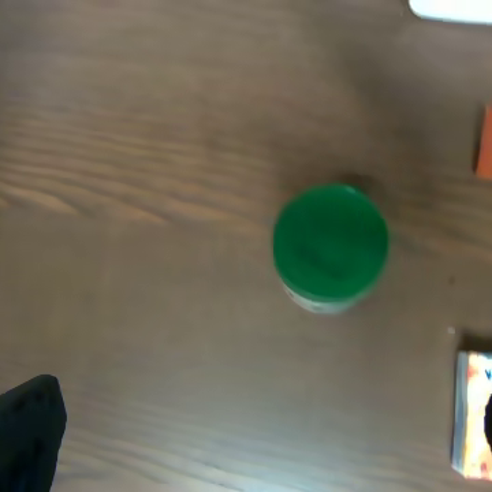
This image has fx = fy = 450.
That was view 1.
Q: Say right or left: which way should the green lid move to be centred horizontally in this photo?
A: left
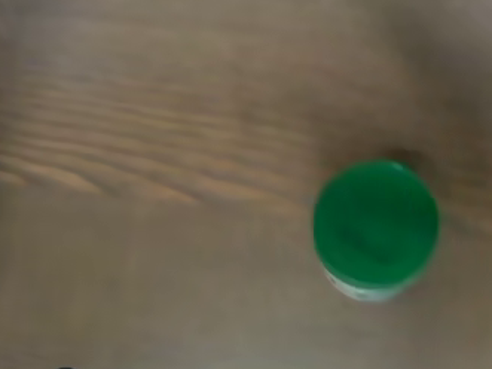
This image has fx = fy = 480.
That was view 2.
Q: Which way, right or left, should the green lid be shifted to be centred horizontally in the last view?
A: left
